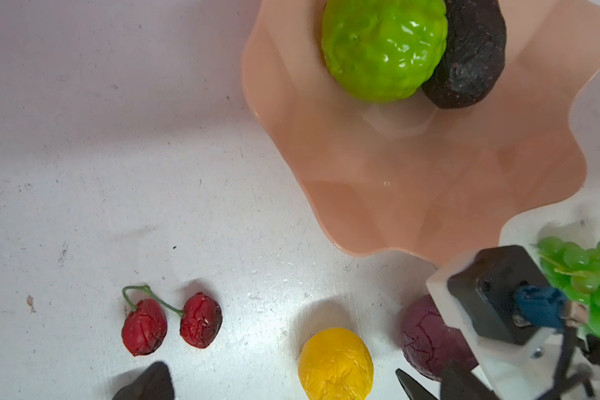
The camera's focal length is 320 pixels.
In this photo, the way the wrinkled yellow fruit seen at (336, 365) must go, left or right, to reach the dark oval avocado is right.
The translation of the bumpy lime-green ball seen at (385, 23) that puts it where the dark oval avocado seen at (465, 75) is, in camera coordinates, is 61 mm to the right, 14 mm down and 34 mm forward.
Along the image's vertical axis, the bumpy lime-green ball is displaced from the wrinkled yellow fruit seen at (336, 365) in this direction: up.
